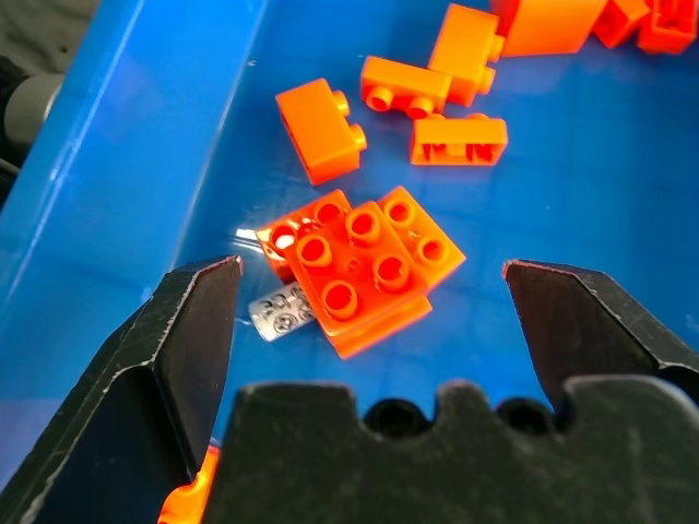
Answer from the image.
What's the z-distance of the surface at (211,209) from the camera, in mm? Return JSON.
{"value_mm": 176}
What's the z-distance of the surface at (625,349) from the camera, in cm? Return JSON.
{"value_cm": 6.4}
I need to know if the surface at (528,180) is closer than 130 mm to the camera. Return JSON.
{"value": false}
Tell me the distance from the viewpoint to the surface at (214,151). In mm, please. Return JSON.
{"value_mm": 181}
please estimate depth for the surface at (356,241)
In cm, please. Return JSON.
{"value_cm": 13.2}
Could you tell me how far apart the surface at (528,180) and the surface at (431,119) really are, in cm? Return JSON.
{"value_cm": 4.6}
